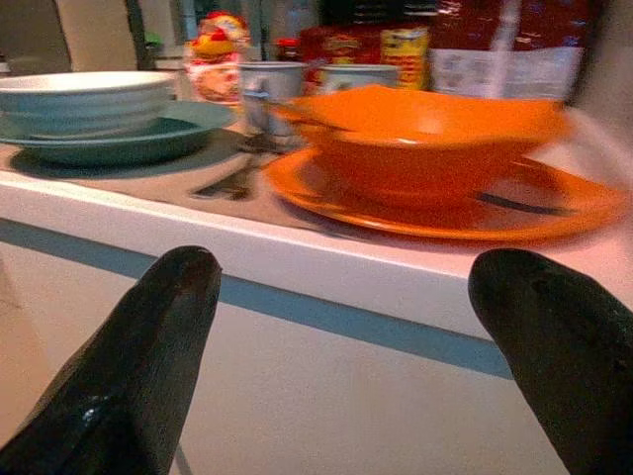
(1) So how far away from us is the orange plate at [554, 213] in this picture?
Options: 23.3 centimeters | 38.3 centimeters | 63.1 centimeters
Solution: 23.3 centimeters
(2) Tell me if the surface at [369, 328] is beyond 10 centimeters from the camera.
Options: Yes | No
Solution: Yes
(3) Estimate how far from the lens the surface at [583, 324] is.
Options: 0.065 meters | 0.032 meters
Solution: 0.065 meters
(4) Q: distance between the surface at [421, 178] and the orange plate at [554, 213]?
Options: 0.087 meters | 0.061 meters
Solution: 0.087 meters
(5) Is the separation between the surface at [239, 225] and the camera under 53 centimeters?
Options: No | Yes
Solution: Yes
